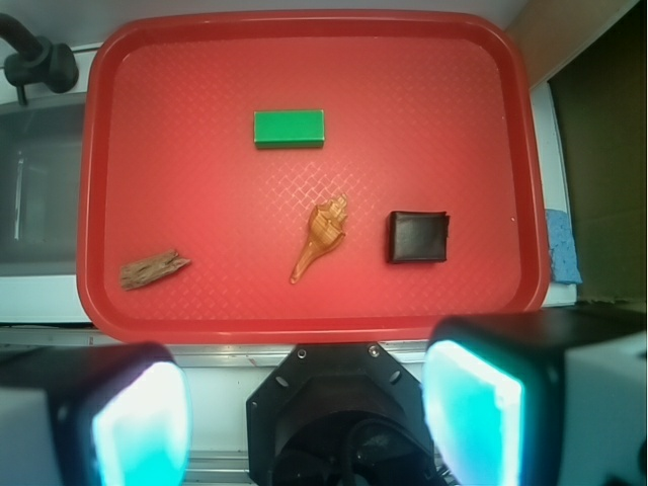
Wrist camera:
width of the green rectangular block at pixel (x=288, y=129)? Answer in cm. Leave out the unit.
3.3
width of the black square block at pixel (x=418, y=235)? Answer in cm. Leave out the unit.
5.0
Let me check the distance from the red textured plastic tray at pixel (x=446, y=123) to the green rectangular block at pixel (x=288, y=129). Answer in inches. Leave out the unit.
5.7
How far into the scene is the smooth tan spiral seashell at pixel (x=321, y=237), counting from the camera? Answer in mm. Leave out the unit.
270
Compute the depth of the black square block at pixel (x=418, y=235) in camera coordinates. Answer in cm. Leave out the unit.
28.1
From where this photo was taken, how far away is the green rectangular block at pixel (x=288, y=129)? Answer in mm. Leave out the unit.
289
